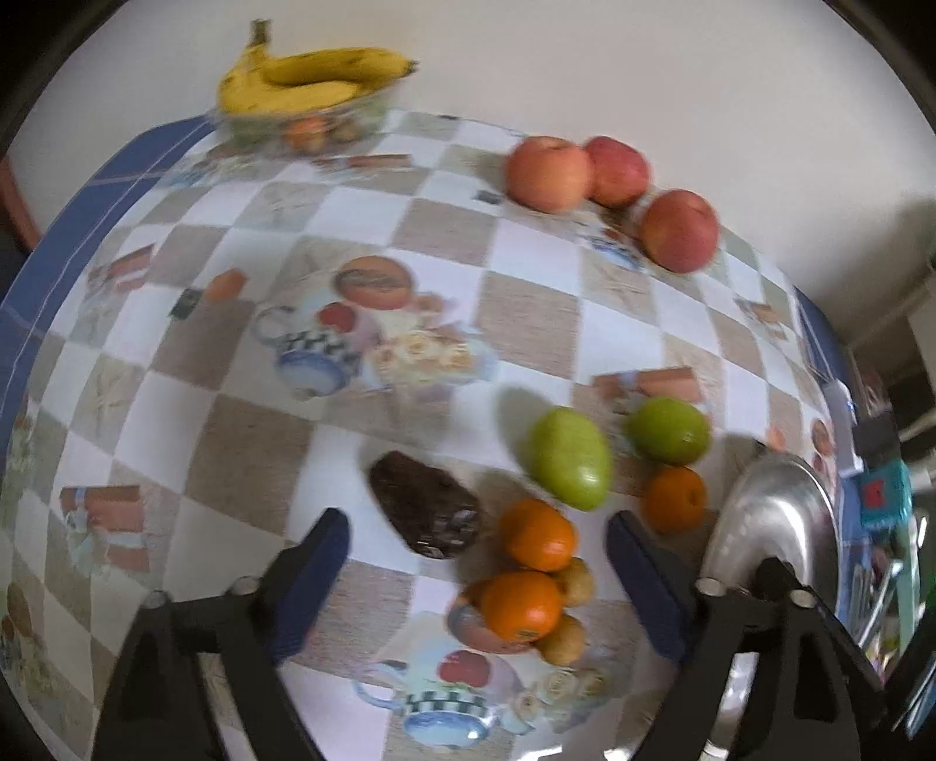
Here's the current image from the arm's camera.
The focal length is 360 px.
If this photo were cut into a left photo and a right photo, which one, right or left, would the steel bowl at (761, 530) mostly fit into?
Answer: Right.
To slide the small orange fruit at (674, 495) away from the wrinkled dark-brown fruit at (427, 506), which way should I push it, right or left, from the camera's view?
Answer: Right.
